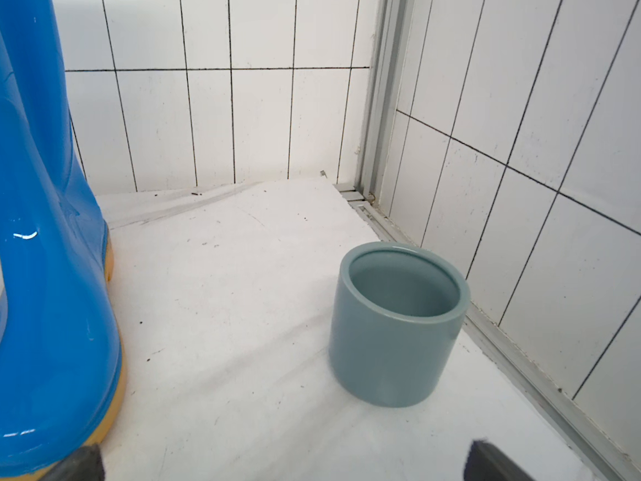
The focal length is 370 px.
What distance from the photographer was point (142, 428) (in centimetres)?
20.9

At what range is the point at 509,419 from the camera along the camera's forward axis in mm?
248

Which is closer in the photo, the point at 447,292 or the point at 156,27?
the point at 447,292

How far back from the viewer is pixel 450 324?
0.21 m

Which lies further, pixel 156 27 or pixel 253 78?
pixel 253 78

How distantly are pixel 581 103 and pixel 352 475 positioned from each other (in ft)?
0.96

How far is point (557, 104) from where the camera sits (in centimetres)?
31.7

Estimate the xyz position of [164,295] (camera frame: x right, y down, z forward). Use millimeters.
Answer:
(-137, 44, 307)

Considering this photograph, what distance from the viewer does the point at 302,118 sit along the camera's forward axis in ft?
1.67

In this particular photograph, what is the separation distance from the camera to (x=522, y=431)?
0.24 metres

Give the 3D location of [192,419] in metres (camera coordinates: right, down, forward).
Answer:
(-0.080, 0.103, 0.218)

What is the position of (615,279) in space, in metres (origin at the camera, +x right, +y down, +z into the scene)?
(0.207, 0.027, 0.285)

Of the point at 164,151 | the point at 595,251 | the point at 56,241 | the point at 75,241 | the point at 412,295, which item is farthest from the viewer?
the point at 164,151

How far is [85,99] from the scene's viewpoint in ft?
1.32

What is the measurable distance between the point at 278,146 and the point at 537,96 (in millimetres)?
301

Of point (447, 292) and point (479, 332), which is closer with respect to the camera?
point (447, 292)

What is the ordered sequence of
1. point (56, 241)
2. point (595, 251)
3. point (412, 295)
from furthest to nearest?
point (595, 251)
point (412, 295)
point (56, 241)

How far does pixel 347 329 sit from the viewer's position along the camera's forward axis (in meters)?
0.23

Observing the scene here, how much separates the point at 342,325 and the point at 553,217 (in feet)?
0.69

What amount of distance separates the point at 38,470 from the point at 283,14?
458 millimetres

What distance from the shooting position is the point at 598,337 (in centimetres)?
29.9

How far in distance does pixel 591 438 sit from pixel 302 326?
0.23m

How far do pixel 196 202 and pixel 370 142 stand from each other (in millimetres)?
252
